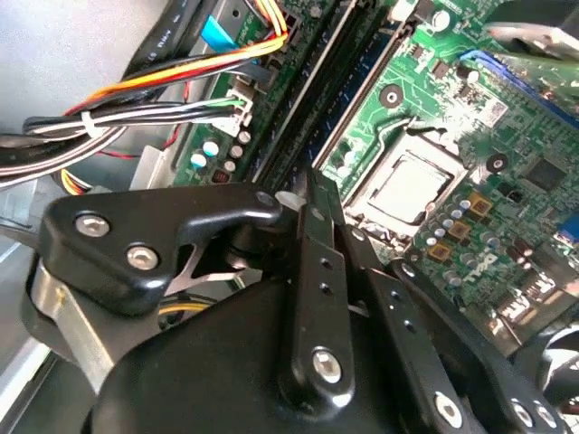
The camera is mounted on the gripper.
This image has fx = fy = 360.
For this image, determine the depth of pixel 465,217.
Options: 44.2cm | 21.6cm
21.6cm
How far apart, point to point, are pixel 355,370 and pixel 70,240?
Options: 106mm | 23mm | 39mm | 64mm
64mm
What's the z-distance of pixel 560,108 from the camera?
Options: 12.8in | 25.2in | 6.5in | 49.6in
6.5in
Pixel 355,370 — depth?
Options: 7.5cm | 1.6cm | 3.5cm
7.5cm
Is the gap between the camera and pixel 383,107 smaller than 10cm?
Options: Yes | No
No
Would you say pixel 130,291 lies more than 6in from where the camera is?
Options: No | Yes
No
